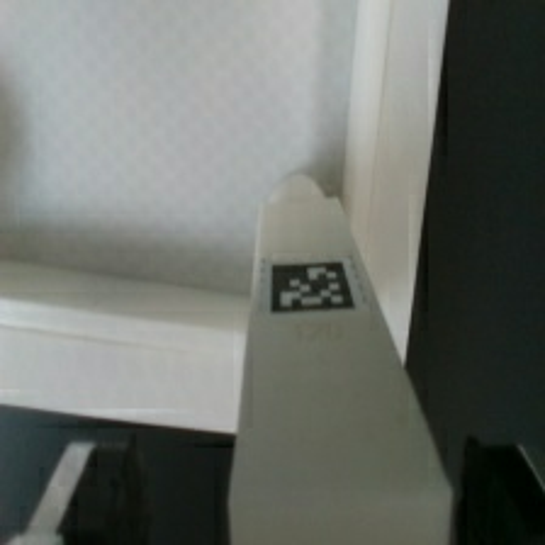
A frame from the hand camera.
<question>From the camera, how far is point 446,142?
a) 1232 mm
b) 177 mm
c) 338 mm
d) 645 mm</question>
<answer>b</answer>
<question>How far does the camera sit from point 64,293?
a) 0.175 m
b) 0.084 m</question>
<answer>a</answer>
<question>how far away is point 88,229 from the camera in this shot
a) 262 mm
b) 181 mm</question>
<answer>b</answer>
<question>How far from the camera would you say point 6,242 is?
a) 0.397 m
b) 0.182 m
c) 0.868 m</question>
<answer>b</answer>
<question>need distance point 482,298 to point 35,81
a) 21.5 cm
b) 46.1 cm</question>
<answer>a</answer>
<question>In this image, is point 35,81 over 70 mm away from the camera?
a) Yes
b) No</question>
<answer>a</answer>
